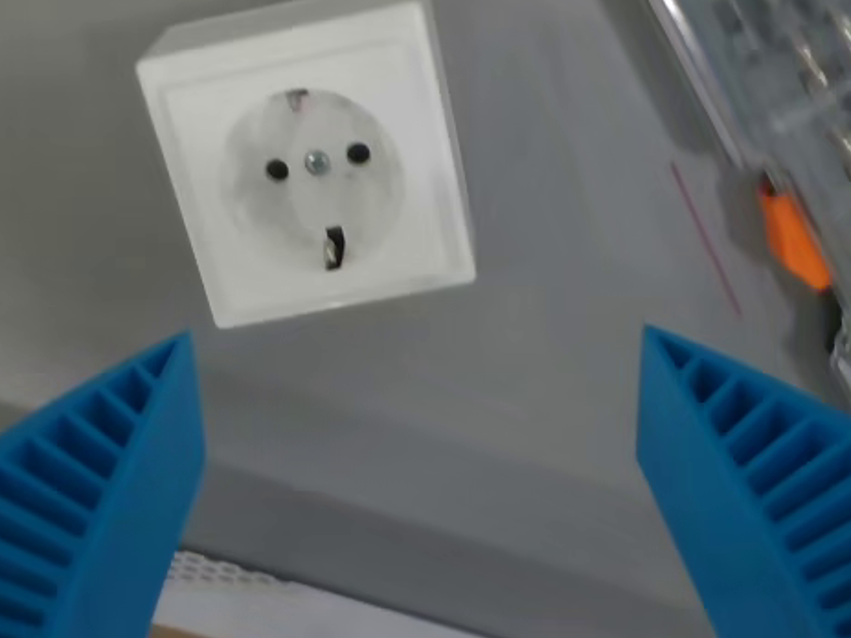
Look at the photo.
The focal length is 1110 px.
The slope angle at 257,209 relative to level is 59°.
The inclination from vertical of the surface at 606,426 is 90°.
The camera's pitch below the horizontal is 68°.
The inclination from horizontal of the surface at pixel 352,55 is 14°.
